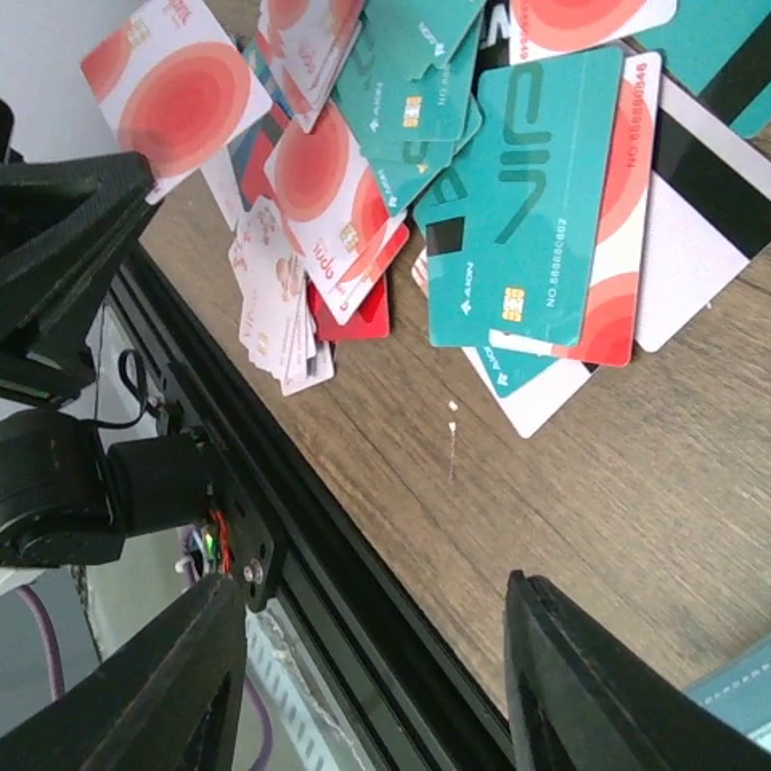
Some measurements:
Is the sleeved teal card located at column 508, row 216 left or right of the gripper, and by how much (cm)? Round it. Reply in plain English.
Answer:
Roughly 4 centimetres to the right for the sleeved teal card located at column 508, row 216.
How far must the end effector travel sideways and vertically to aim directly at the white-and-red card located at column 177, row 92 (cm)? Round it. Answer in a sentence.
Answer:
Move the gripper 7 centimetres to the left and 7 centimetres up.
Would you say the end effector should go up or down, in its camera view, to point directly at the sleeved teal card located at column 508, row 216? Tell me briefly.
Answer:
Up, in the camera frame.
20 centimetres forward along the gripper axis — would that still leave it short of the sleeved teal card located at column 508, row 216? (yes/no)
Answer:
no
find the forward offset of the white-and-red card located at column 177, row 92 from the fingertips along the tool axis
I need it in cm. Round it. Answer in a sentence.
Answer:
It's 15 centimetres.
